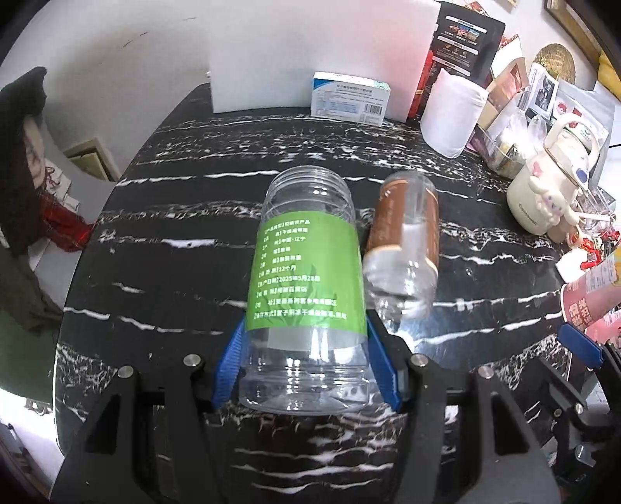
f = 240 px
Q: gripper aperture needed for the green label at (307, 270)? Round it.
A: The physical width of the green label at (307, 270) comes out to 5 cm.
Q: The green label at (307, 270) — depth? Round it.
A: The estimated depth of the green label at (307, 270) from the camera is 10 cm.
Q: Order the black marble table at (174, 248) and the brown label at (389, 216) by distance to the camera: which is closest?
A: From the camera's viewpoint, the closer of the black marble table and the brown label at (389, 216) is the brown label.
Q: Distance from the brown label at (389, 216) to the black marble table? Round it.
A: The vector from the black marble table to the brown label at (389, 216) has a length of 20 cm.
